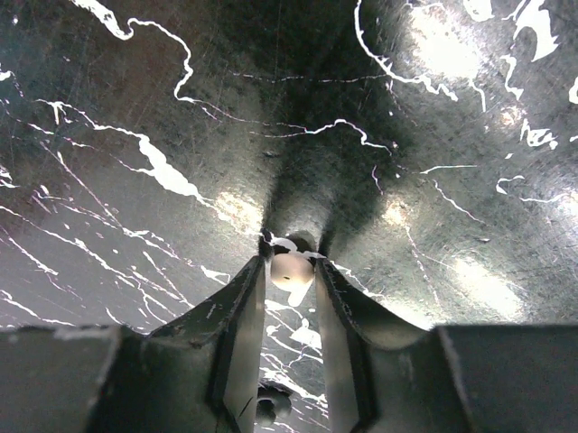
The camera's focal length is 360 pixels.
deeper object, the spot at pixel [330, 234] vs the spot at pixel [385, 72] ... the spot at pixel [330, 234]
lens-to-spot at pixel [222, 83] distance ... 0.110 m
shallower of the spot at pixel [161, 317] and the spot at pixel [477, 298] ... the spot at pixel [477, 298]
depth reading for the spot at pixel [116, 76] ... 0.113 m
camera depth of the spot at pixel [60, 57] ... 0.111 m
